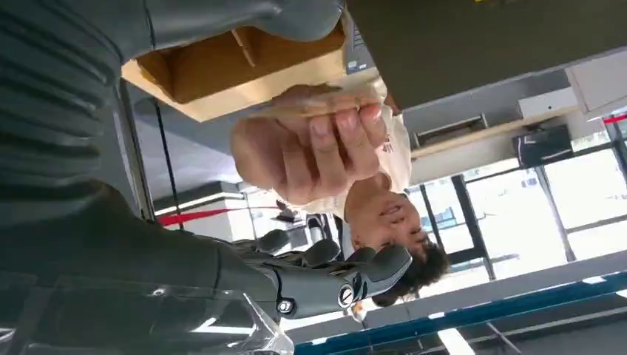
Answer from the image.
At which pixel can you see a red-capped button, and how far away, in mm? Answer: No red-capped button in view, so I can't say.
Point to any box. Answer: x=222, y=70
